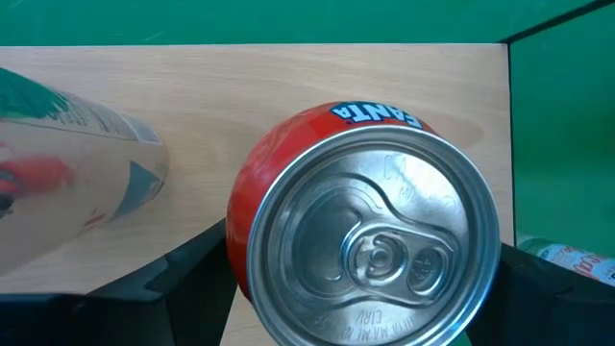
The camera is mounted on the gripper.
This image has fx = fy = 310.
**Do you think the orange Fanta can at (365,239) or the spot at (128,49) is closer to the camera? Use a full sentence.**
Of the orange Fanta can at (365,239) and the spot at (128,49), nearest the camera position is the orange Fanta can at (365,239).

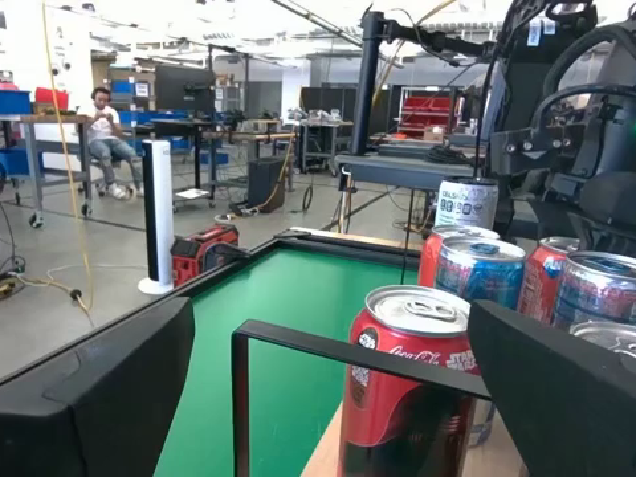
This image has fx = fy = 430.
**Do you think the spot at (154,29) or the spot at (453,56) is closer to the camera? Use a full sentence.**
Of the spot at (154,29) and the spot at (453,56), nearest the camera position is the spot at (453,56).

